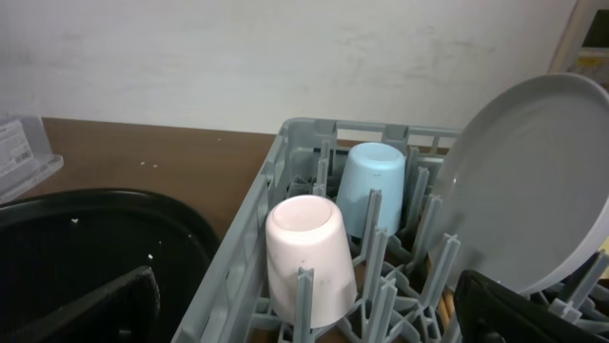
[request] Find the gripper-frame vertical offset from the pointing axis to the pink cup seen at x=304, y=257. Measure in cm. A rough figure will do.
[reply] Go 7 centimeters down.
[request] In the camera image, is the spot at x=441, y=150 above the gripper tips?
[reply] Yes.
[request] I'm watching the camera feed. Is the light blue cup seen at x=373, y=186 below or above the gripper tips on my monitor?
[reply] The light blue cup seen at x=373, y=186 appears above the gripper tips in the image.
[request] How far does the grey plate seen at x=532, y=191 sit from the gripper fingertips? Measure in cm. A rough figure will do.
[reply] 23 centimeters from the fingertips.
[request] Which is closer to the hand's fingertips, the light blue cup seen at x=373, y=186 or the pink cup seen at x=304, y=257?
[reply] It would be the pink cup.
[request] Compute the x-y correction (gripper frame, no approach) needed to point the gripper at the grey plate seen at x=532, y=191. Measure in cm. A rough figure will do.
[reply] You'd move 18 centimeters right and 4 centimeters down.
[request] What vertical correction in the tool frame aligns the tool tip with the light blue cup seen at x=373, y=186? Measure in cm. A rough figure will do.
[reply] Move the gripper 7 centimeters down.
